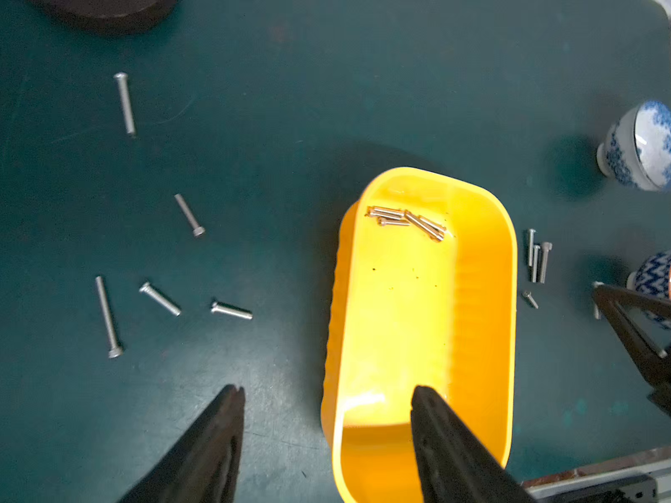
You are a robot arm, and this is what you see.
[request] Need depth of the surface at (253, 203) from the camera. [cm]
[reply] It's roughly 24.0 centimeters from the lens.
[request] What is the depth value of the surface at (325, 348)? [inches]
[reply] Maybe 10.0 inches.
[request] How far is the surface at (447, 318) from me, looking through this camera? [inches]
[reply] That's 11.8 inches.
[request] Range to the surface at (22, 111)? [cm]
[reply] I'd say 19.0 centimeters.
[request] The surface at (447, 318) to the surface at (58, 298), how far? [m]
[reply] Best guess: 0.331 meters.
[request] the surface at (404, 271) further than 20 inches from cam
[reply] no
